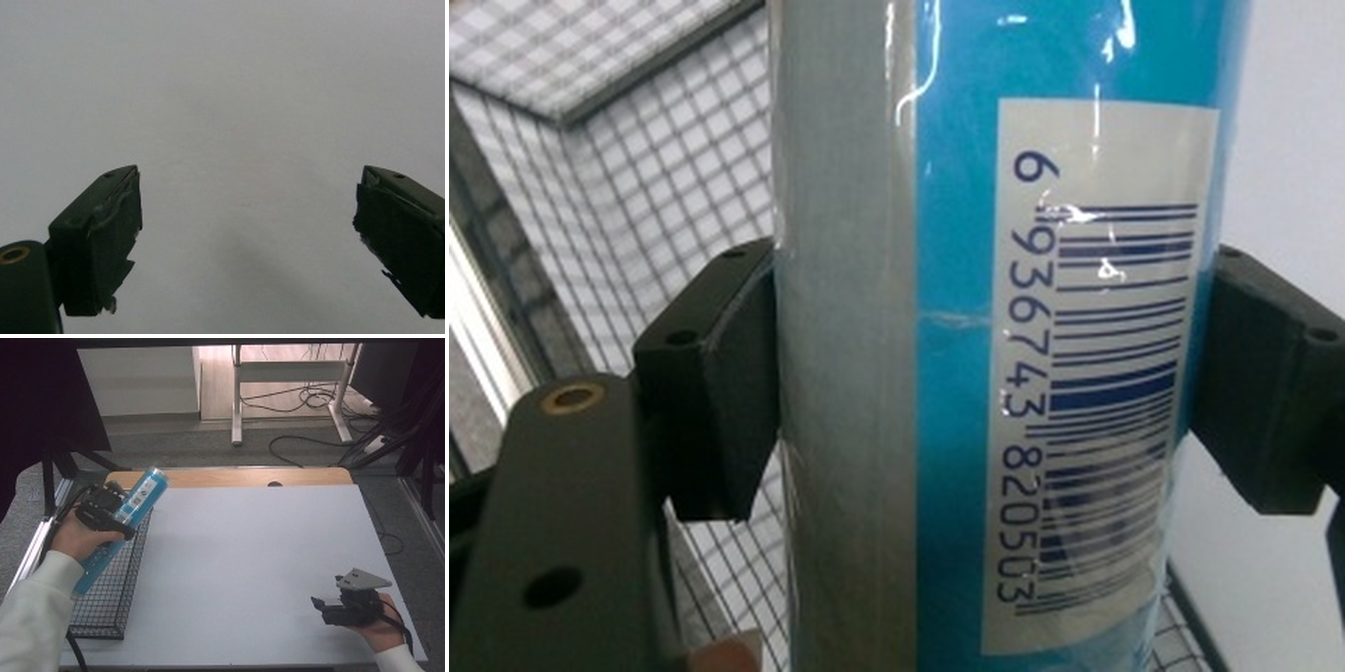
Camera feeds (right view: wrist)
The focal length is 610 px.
1. What's the depth of point [937, 71] in this frame, in cm? Roughly is fine. Reply in plain English.
Maybe 7 centimeters.
2. Work out which of point [764, 275] and the barcode label at [1099, 365] is closer to the camera. Reply in plain English.
The barcode label at [1099, 365] is nearer.
3. distance from camera to point [954, 332], in cm? Roughly is fine. Reply in plain English.
It's about 7 centimeters away.
4. What depth does the camera see point [823, 549] at, in cm? Roughly is fine. Reply in plain English.
Its depth is about 9 centimeters.
